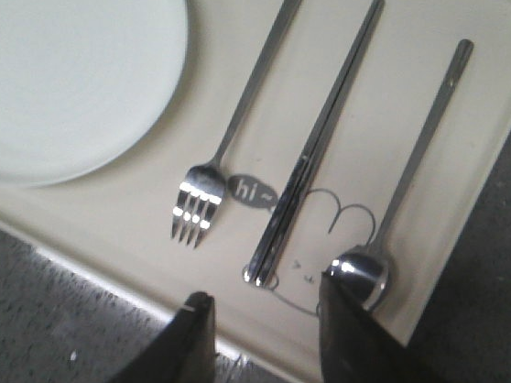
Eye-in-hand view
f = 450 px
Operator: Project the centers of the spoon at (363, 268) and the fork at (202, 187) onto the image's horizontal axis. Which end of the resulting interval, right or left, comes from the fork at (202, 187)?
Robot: Left.
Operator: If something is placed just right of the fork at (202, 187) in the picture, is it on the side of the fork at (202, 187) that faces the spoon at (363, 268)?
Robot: Yes.
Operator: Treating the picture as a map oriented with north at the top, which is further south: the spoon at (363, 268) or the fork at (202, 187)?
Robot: The spoon.
